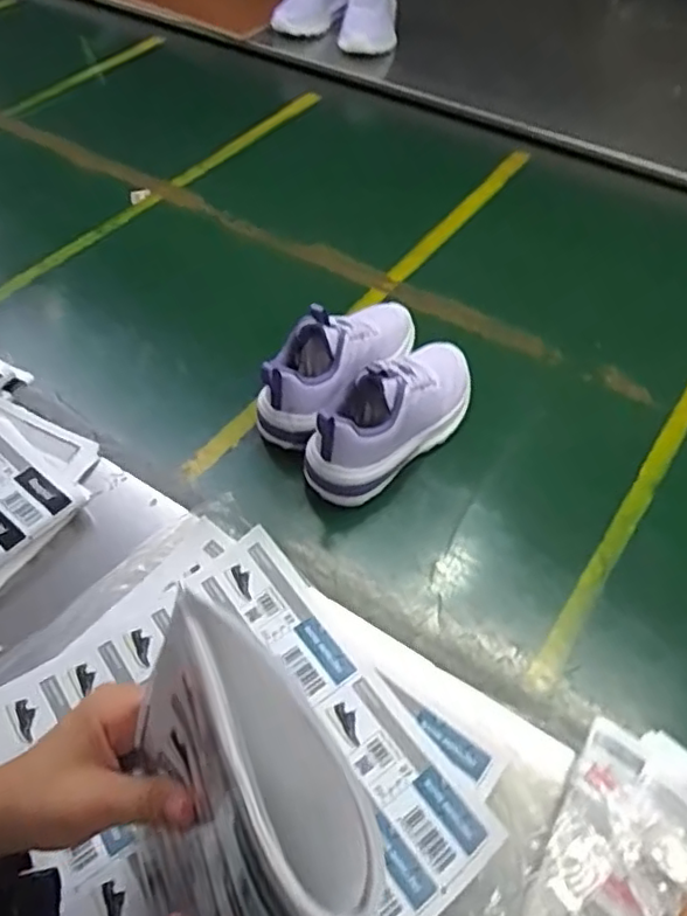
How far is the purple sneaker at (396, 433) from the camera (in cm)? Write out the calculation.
Edge pixels: (307, 483), (465, 357)
True span across the line of sight ≈ 18.4 cm
Apparent span = √((465 - 307)² + (483 - 357)²) = 202 px
Focal length ≈ 700 px
Depth = focal length · true span / apparent span = 700 · 18.4 / 202 = 63.8 cm
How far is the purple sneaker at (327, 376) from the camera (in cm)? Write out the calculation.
Edge pixels: (261, 435), (403, 305)
True span across the line of sight ≈ 18.6 cm
Apparent span = √((403 - 261)² + (435 - 305)²) = 193 px
Depth = focal length · true span / apparent span = 700 · 18.6 / 193 = 67.5 cm
